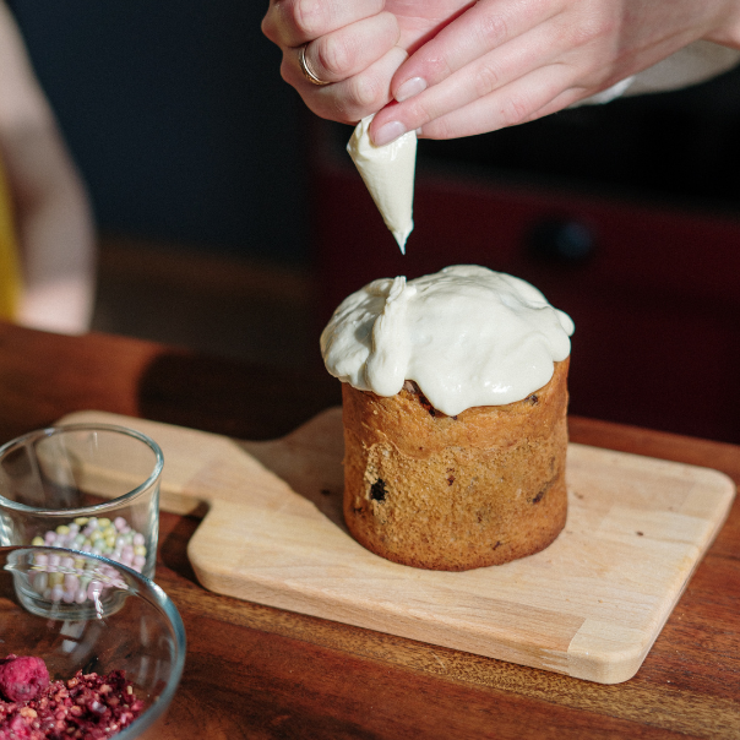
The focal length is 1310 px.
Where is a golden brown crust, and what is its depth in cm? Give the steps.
Position in the image: (455, 477)
Edge pixels: (344, 482), (562, 472)
Size in the image = √((562 − 344)² + (482 − 472)²) = 218 px
True size ≈ 9.0 cm
Distance = focal length × true size ÷ size in the image = 1310 × 9.0 ÷ 218 = 54.1 cm
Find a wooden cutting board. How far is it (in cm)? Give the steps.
Position in the image: (449, 609)
Edge pixels: (66, 418), (684, 585)
Size in the image = √((684 − 66)² + (585 − 418)²) = 640 px
True size ≈ 26.6 cm
Distance = focal length × true size ÷ size in the image = 1310 × 26.6 ÷ 640 = 54.4 cm
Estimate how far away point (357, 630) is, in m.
0.518
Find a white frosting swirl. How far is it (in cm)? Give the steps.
Position in the image: (449, 338)
Edge pixels: (321, 338), (569, 338)
Size in the image = 569 − 321 = 248 px
True size ≈ 9.9 cm
Distance = focal length × true size ÷ size in the image = 1310 × 9.9 ÷ 248 = 52.3 cm
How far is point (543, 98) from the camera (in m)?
0.574
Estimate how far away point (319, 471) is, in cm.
60.8
